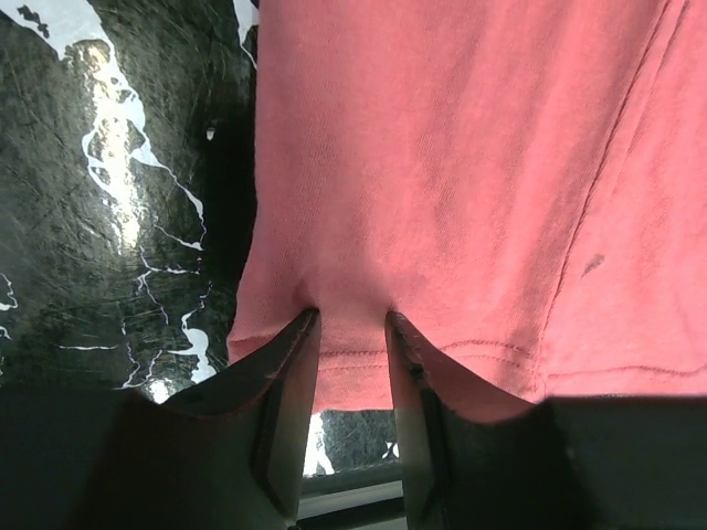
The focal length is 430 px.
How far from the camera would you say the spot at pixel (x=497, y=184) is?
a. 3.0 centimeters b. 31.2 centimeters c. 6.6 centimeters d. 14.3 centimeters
d
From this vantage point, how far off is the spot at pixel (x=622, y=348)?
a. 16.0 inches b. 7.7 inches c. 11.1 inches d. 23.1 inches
b
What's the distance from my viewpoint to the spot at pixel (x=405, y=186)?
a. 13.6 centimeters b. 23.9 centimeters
a
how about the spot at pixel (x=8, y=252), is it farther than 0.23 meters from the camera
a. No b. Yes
a
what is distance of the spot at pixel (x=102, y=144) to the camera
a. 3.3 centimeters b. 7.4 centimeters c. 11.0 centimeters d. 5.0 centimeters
c
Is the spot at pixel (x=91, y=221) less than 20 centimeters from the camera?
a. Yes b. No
a
